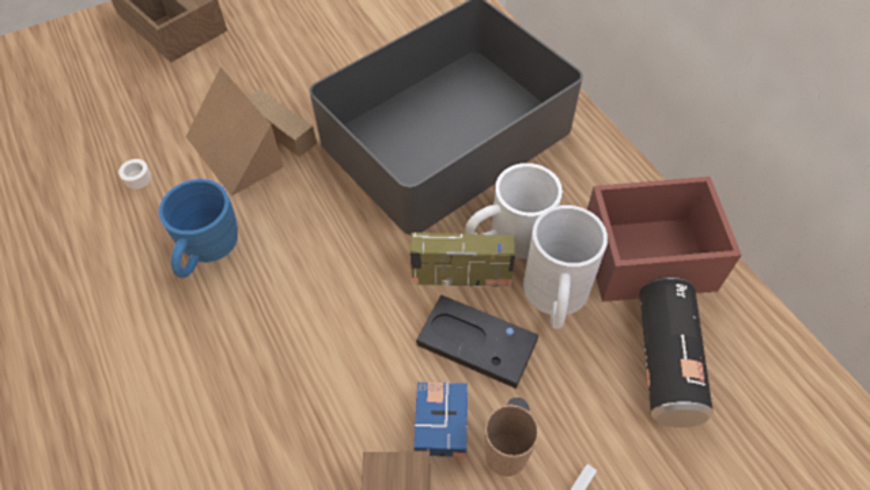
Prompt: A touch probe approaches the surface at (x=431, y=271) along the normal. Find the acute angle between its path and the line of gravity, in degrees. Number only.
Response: 90

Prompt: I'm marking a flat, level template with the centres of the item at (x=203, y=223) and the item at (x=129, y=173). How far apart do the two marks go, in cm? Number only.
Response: 13.2

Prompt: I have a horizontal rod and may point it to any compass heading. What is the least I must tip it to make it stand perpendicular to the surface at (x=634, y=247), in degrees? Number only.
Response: 90

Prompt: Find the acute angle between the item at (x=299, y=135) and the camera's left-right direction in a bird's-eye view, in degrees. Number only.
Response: 42

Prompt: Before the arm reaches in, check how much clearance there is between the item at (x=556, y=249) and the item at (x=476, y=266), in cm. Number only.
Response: 1.4

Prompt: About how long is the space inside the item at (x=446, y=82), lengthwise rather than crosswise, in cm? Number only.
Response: 25.1

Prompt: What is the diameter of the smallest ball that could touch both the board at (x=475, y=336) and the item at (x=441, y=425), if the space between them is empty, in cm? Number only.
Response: 2.3

